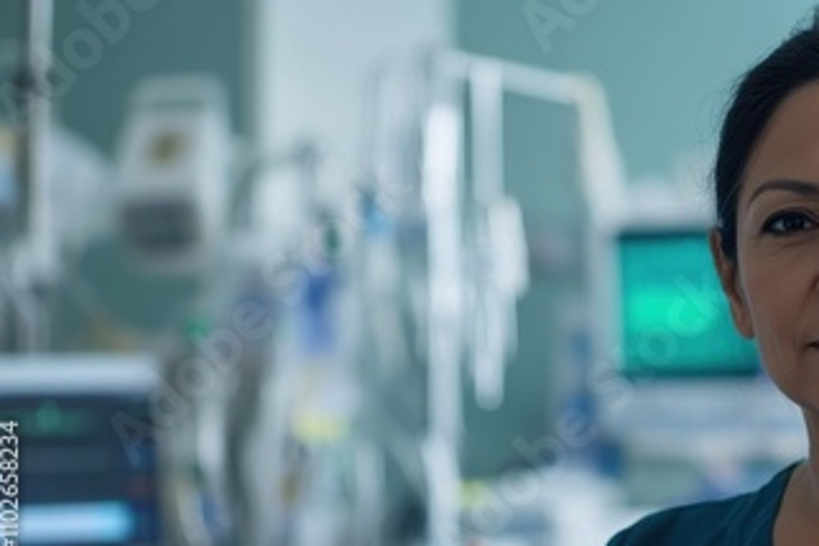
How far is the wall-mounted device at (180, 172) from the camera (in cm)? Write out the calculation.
Edges: (173, 75), (173, 271)
True size ~ 40.3 cm
Apparent size = 271 - 75 = 196 px
Focal length ~ 1510 px
Distance = focal length * true size / apparent size = 1510 * 40.3 / 196 = 310.5 cm
